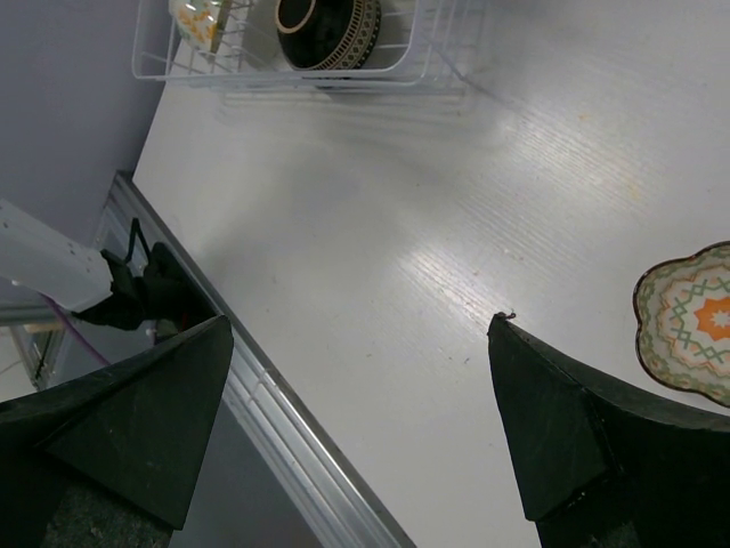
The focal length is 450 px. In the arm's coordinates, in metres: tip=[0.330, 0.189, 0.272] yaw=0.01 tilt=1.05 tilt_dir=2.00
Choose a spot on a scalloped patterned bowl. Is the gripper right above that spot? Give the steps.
Scalloped patterned bowl: pixel (682, 296)
Going straight down, the gripper lands at: (560, 306)
Offset right in the picture ≈ 0.083 m
Offset up in the picture ≈ 0.007 m
Picture right, in the arm's axes = (cos(yaw), sin(yaw)) = (cos(0.01), sin(0.01)) = (1.000, 0.010)
Picture up, in the arm's axes = (-sin(yaw), cos(yaw)) = (-0.010, 1.000)
Move = offset right × picture right + offset up × picture up = 0.083 × (1.000, 0.010) + 0.007 × (-0.010, 1.000) = (0.083, 0.008) m
New position = tip + move = (0.330, 0.189) + (0.083, 0.008) = (0.413, 0.197) m
Distance to move = √(0.083² + 0.008²) = 0.083 m
Lined up (within 0.02 m)? 0.083 ≥ 0.02, so no
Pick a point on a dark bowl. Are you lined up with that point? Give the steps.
Dark bowl: pixel (325, 34)
Going straight down, the gripper lands at: (560, 306)
Offset right in the picture ≈ -0.181 m
Offset up in the picture ≈ 0.249 m
Picture right, in the arm's axes = (cos(yaw), sin(yaw)) = (cos(0.01), sin(0.01)) = (1.000, 0.010)
Picture up, in the arm's axes = (-sin(yaw), cos(yaw)) = (-0.010, 1.000)
Move = offset right × picture right + offset up × picture up = -0.181 × (1.000, 0.010) + 0.249 × (-0.010, 1.000) = (-0.183, 0.247) m
New position = tip + move = (0.330, 0.189) + (-0.183, 0.247) = (0.147, 0.436) m
Distance to move = √((-0.183)² + 0.247²) = 0.307 m
Lined up (within 0.02 m)? 0.307 ≥ 0.02, so no
